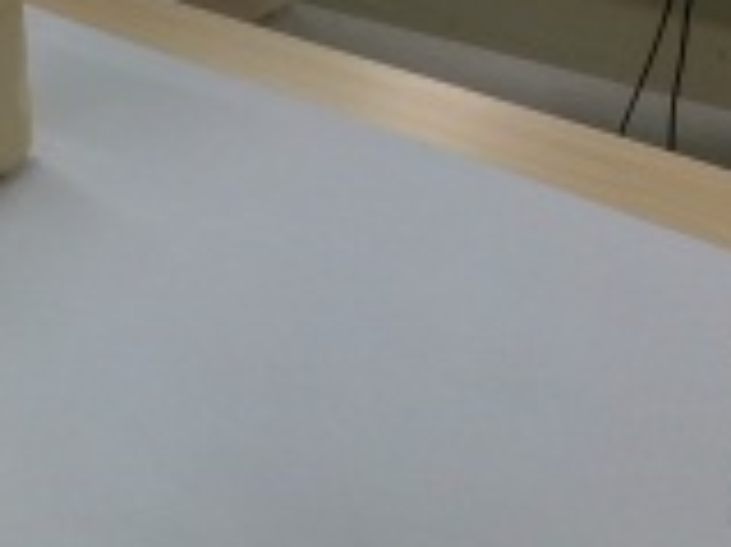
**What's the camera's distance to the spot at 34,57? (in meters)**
0.466 meters

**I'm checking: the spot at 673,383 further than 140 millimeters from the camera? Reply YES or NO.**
YES

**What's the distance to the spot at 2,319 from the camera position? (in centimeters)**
30.5 centimeters

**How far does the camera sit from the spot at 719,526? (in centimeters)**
27.0 centimeters

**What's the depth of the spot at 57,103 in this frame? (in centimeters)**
43.0 centimeters

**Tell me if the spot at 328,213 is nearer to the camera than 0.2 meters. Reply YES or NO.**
NO

